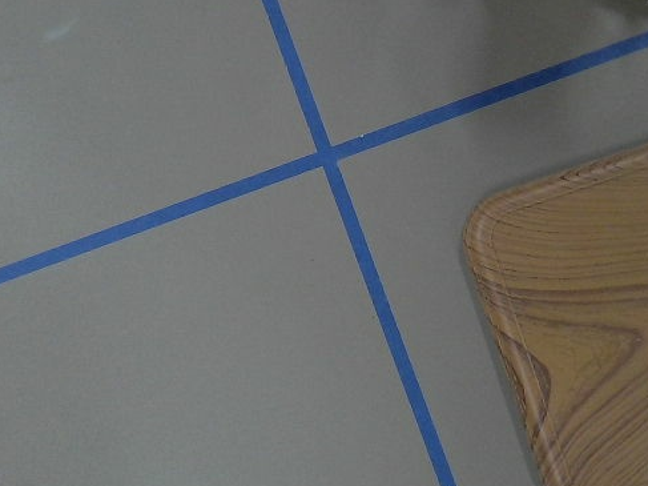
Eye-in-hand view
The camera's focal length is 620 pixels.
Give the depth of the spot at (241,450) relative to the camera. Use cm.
Depth: 40.9 cm.
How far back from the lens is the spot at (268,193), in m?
Maybe 0.413 m.
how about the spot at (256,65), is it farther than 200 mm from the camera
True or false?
true
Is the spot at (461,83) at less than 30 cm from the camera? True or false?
false
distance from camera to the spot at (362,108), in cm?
About 41.5 cm.
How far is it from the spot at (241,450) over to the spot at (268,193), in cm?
They're about 17.2 cm apart.
